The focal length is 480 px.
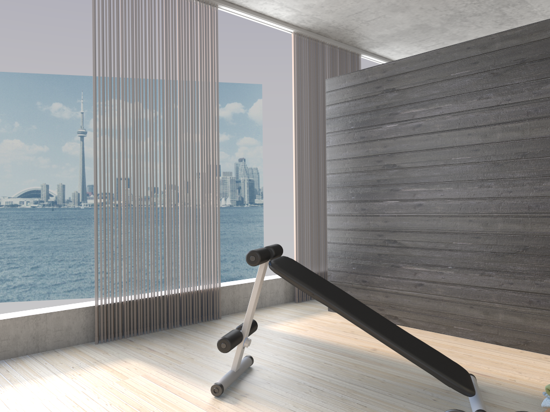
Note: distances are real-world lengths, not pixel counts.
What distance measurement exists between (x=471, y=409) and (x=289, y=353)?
3.98 feet

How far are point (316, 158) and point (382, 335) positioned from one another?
2966mm

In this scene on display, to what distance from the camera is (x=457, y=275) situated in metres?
3.48

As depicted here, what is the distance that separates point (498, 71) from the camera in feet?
10.7

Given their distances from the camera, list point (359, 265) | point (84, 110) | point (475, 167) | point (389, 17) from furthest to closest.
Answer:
point (84, 110), point (389, 17), point (359, 265), point (475, 167)

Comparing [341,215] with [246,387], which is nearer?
[246,387]

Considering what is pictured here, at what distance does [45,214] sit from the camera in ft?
101

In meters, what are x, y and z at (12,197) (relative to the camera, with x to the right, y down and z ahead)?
(-16.76, -0.53, 30.43)

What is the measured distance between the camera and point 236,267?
110ft

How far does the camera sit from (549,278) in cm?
303

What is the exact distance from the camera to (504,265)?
324 cm

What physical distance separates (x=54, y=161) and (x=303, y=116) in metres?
30.0

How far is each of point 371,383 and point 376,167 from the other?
76.2 inches

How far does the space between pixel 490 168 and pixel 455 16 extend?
1.99 m

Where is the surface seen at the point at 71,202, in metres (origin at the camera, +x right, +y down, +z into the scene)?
(-13.35, -0.23, 31.20)

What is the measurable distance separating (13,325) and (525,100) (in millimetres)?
3659

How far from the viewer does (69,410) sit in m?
2.29

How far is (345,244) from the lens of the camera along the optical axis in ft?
13.9

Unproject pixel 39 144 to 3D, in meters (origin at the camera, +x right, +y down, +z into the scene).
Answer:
(-15.23, -4.01, 30.80)

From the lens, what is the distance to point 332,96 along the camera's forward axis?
4.34 metres

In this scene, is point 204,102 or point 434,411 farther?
point 204,102

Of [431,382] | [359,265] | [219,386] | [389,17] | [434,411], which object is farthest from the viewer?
[389,17]

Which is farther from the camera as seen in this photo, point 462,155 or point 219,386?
point 462,155
